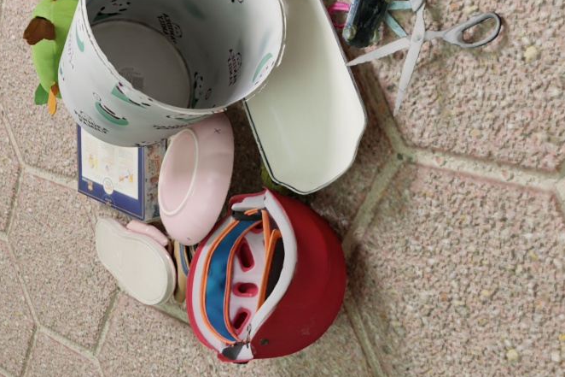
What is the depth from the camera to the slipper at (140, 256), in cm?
124.5
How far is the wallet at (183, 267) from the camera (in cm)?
115.4
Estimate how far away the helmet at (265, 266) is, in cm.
98.7
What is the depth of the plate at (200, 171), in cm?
107.6
